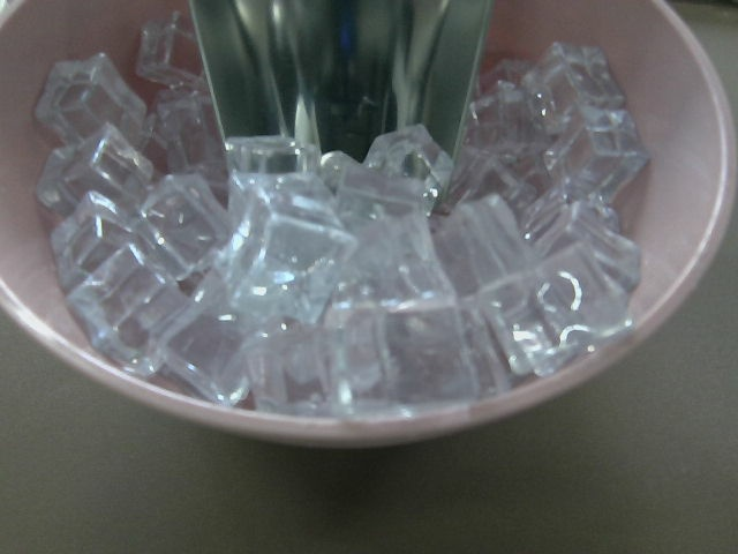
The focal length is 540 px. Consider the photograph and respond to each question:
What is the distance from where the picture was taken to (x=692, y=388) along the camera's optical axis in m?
0.202

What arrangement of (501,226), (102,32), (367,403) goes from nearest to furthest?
(367,403) → (501,226) → (102,32)

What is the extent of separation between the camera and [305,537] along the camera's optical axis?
0.173 meters

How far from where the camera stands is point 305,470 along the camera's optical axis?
0.183 metres

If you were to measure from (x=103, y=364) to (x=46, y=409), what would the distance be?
0.108m

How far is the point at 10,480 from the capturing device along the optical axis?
179mm

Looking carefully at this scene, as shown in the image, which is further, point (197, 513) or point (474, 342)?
point (197, 513)

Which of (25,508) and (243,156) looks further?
(25,508)

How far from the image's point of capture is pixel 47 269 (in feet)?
0.460

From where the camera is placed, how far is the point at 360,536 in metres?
0.174

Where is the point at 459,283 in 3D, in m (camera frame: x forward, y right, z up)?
(0.139, 0.023, -0.001)

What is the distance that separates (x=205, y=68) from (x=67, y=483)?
14.2 cm

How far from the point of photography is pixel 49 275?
13.9cm

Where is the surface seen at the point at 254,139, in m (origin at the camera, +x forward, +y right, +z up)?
(0.157, -0.034, 0.041)

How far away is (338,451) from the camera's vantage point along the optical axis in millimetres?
187

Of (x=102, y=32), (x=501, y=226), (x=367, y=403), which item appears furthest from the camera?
(x=102, y=32)

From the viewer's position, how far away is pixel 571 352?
118 mm

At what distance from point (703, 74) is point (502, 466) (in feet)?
0.457

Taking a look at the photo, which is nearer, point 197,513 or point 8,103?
point 8,103

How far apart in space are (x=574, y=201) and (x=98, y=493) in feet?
0.590

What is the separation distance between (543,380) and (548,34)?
144 mm

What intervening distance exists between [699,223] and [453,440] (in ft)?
0.342

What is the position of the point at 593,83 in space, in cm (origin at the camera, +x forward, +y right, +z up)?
(17.7, 7.4, 6.5)
